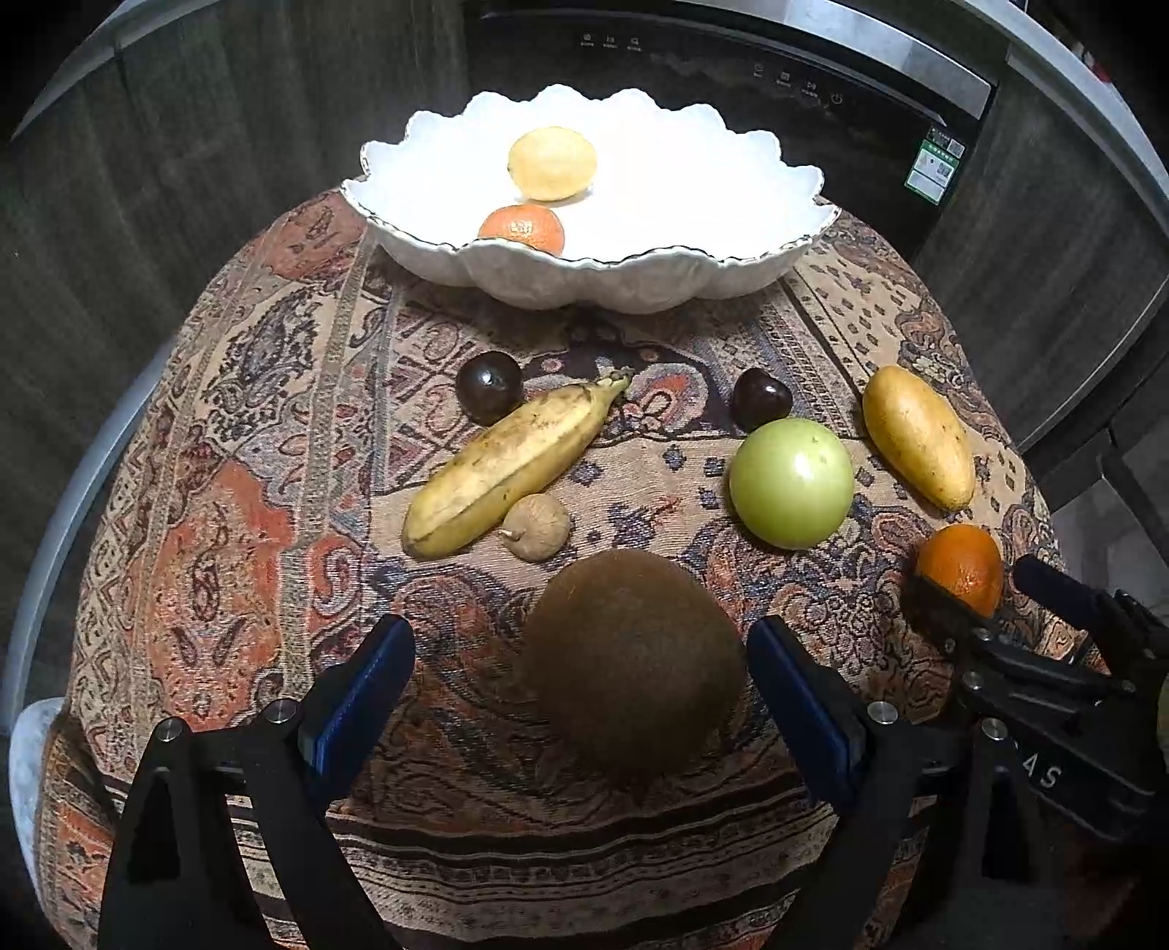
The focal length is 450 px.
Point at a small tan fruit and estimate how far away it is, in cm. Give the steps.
Pixel: (538, 517)
Opposite edges: (511, 552), (561, 503)
Size in pixels = √((561 − 511)² + (552 − 503)²) = 70 px
Physical size ≈ 2.4 cm
Distance = focal length × physical size ÷ size in pixels = 450 × 2.4 ÷ 70 = 15.4 cm
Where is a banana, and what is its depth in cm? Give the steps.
Pixel: (505, 461)
Opposite edges: (489, 426), (540, 491)
Size in pixels = √((540 − 489)² + (491 − 426)²) = 83 px
Physical size ≈ 2.9 cm
Distance = focal length × physical size ÷ size in pixels = 450 × 2.9 ÷ 83 = 15.7 cm
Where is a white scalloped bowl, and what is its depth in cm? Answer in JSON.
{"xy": [622, 282], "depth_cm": 15.9}
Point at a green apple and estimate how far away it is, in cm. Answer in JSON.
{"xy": [791, 483], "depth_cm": 13.8}
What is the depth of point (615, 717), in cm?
9.7
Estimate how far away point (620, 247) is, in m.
0.240
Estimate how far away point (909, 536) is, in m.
0.166
